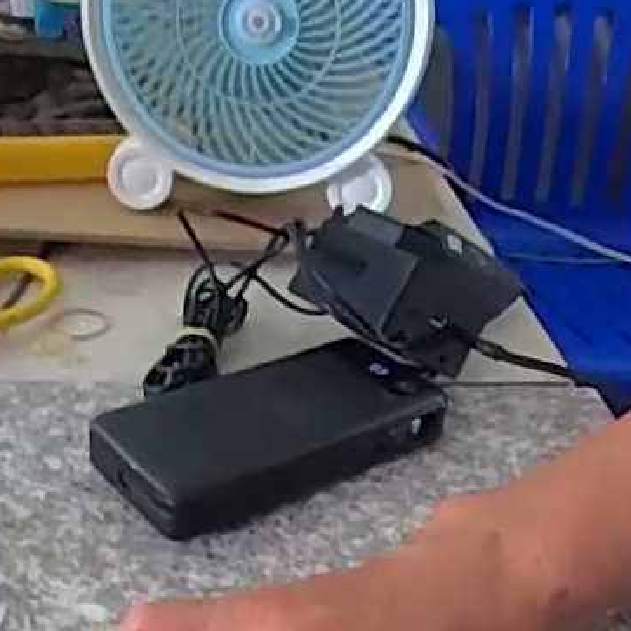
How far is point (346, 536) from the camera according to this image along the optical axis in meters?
0.409

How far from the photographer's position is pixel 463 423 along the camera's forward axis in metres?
0.494

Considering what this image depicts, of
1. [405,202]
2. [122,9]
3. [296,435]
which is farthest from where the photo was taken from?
[405,202]

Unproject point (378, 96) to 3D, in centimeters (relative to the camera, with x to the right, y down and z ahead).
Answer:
(4.0, -13.8, 64.6)

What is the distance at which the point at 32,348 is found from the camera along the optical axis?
0.533 metres

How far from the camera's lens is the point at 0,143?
686 mm

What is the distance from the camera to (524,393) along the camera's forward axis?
52.1cm

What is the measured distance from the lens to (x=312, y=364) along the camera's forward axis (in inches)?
19.01

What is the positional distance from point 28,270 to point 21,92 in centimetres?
25.5

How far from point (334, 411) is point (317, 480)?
0.032 m

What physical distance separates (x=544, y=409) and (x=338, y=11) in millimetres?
274

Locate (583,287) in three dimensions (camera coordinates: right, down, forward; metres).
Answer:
(0.363, -0.037, 1.363)

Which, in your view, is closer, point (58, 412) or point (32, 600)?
point (32, 600)

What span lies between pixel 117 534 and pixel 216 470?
1.89 inches

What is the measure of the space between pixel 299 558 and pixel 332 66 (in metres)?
0.342

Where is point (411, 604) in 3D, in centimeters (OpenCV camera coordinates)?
(2.7, 8.3, 28.3)

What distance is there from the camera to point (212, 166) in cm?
64.4

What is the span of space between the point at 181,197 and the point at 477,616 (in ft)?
1.469

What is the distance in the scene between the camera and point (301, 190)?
651mm

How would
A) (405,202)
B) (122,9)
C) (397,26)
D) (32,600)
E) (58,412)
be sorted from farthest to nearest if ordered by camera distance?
(405,202) → (122,9) → (397,26) → (58,412) → (32,600)

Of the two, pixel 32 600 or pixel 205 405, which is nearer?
pixel 32 600

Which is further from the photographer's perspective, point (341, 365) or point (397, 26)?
point (397, 26)

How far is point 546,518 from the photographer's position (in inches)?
12.41
